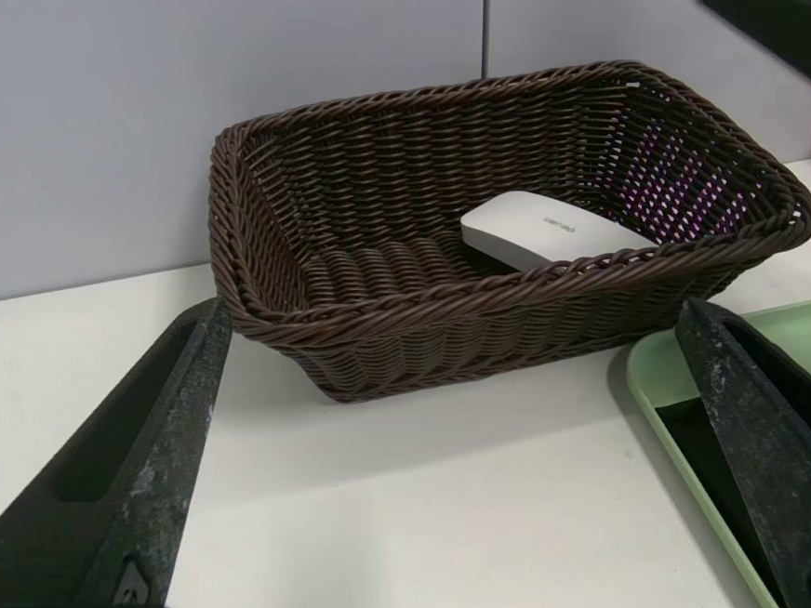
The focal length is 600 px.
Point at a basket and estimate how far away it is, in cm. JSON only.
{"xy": [357, 286], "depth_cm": 40.6}
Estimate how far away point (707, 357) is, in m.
0.109
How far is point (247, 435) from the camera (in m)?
0.341
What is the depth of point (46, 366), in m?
0.393
